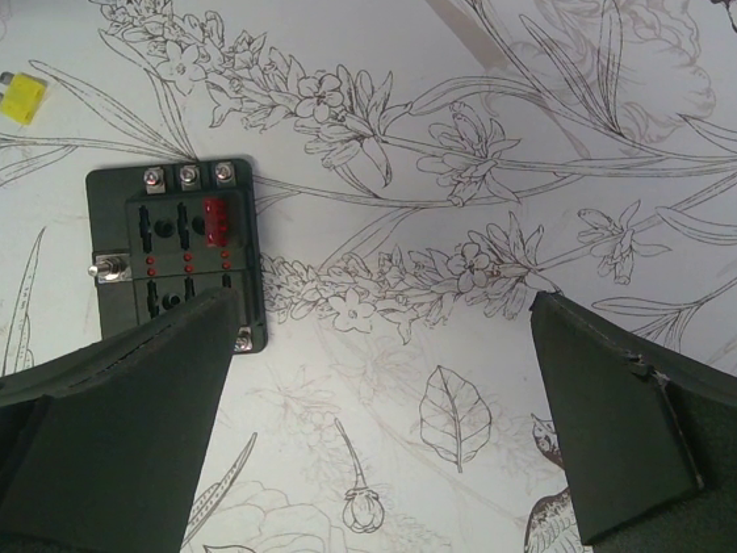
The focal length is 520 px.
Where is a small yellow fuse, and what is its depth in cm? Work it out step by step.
Location: (19, 103)
Edge pixels: (8, 114), (27, 75)
Size in pixels = sqrt((27 - 8)^2 + (114 - 75)^2) = 43 px
Physical size ≈ 1.9 cm
Depth = focal length * physical size / size in pixels = 520 * 1.9 / 43 = 23.0 cm
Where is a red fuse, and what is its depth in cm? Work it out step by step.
Location: (214, 205)
Edge pixels: (215, 198), (217, 245)
Size in pixels = sqrt((217 - 215)^2 + (245 - 198)^2) = 47 px
Physical size ≈ 1.9 cm
Depth = focal length * physical size / size in pixels = 520 * 1.9 / 47 = 21.0 cm
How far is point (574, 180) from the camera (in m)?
0.23
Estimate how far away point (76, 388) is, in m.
0.08
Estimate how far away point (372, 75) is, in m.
0.23
